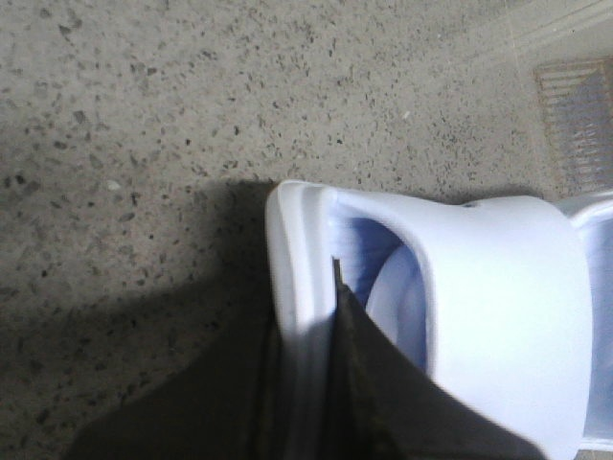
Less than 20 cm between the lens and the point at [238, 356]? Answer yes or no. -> Yes
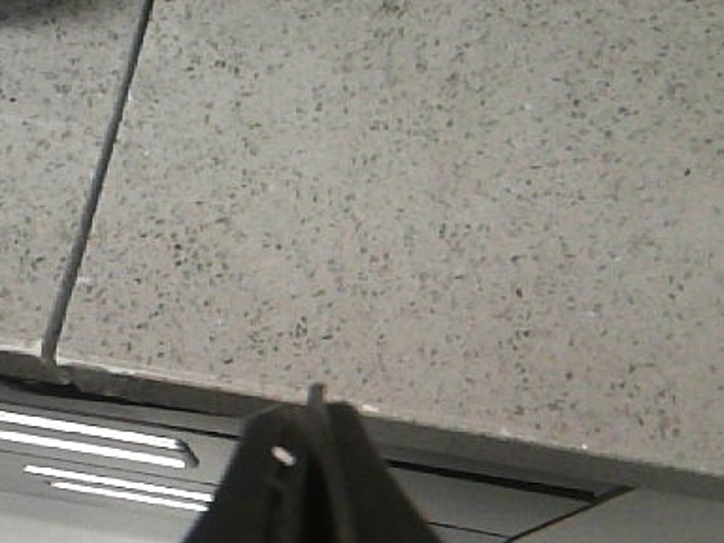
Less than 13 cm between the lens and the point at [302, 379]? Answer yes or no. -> No
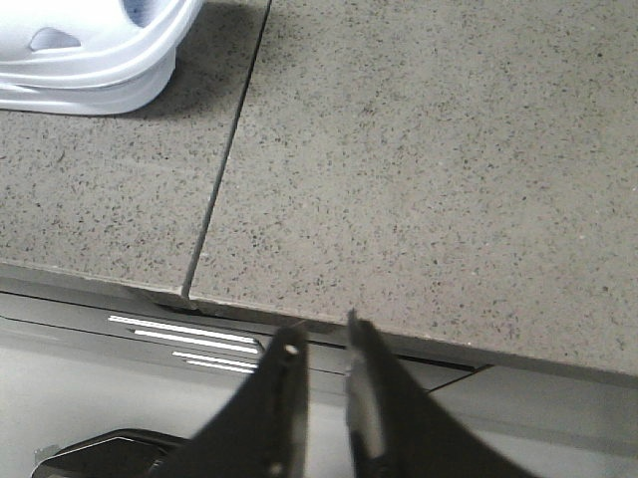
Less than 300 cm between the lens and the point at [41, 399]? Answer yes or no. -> Yes
